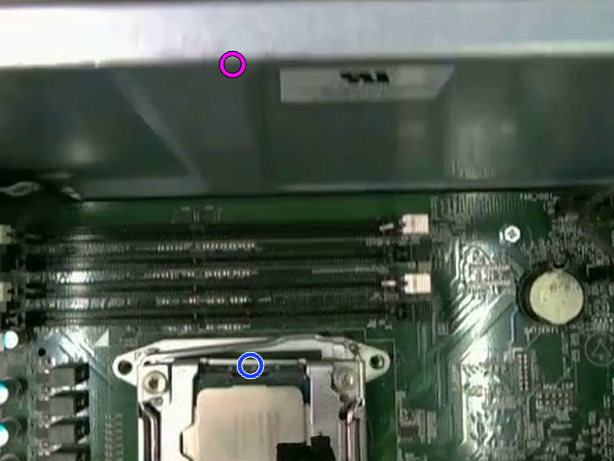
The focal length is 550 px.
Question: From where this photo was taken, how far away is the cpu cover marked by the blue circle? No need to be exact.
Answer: Approximately 199 mm.

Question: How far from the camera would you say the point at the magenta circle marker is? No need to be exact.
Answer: Approximately 62 mm.

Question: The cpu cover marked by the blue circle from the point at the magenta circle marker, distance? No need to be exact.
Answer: Approximately 153 mm.

